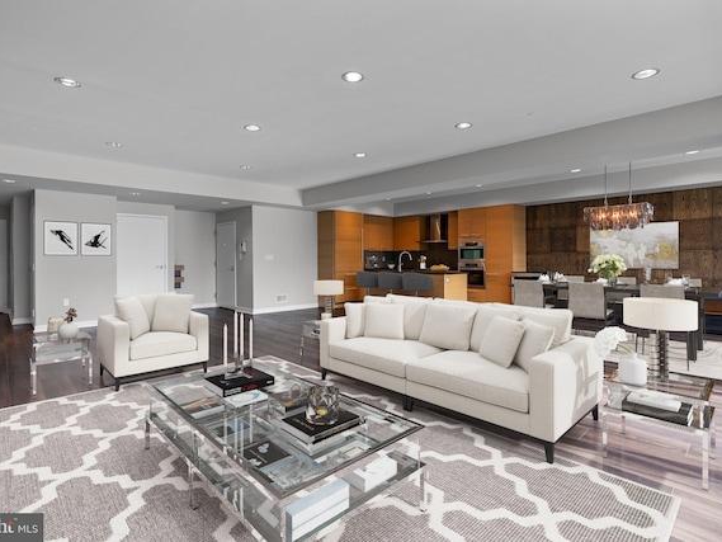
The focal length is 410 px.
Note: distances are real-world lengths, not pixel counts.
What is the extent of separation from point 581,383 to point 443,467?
1.15m

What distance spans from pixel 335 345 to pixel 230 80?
8.14ft

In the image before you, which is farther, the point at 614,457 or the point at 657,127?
the point at 657,127

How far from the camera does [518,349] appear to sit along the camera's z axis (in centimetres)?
298

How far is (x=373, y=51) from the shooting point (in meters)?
2.88

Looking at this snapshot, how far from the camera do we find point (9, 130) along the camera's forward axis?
450cm

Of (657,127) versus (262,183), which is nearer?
(657,127)

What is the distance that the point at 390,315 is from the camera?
3.96m

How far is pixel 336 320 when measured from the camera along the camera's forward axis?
4028 mm

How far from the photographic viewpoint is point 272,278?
29.5 ft

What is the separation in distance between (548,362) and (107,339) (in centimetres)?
382

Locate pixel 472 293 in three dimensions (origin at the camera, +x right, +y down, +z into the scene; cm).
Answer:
(250, 51, 907)

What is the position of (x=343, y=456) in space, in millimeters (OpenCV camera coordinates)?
(-81, 847, 1855)

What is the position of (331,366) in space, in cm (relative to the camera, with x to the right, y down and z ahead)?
(-28, 92, 392)

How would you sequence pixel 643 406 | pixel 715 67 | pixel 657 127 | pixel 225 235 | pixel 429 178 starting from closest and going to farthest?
1. pixel 643 406
2. pixel 715 67
3. pixel 657 127
4. pixel 429 178
5. pixel 225 235

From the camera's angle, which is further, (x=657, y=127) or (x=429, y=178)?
(x=429, y=178)

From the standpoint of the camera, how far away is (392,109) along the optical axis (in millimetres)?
4031

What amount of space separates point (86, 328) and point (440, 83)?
22.8ft

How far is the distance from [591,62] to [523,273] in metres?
5.90

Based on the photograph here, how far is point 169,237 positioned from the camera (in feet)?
27.7

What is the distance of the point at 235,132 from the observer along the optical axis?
15.4 feet

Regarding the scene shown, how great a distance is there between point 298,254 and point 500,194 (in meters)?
4.66

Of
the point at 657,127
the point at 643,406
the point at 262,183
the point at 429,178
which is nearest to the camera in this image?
the point at 643,406
